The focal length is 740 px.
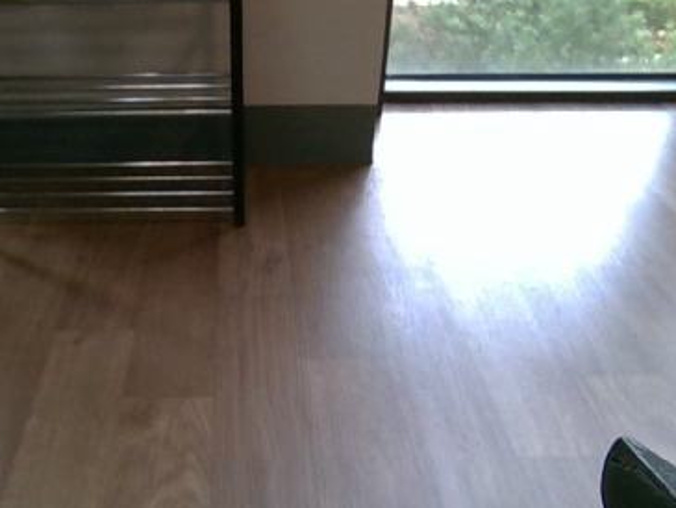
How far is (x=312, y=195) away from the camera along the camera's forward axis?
133.6cm

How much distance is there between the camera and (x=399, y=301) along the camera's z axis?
1055 millimetres

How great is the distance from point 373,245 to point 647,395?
17.76 inches

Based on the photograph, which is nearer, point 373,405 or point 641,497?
point 641,497

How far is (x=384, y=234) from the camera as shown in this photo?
4.014 feet

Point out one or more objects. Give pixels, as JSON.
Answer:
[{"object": "grey-based wall", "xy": [312, 23]}, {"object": "shoe rack", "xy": [75, 43]}]

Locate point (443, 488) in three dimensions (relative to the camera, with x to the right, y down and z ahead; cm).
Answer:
(10.6, 24.0, 76.2)

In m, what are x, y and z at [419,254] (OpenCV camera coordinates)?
(0.123, 0.003, 1.169)

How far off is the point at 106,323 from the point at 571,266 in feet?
2.281

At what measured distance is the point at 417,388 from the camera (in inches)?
35.19

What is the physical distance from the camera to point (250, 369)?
2.951 feet

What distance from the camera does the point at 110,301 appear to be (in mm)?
1006

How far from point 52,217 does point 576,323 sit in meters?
0.837

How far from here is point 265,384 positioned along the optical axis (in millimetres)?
877

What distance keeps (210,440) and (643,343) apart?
1.900ft

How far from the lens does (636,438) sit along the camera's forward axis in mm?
851

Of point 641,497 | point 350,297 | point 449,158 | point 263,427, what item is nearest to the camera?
point 641,497

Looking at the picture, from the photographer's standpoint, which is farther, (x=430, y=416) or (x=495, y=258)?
(x=495, y=258)
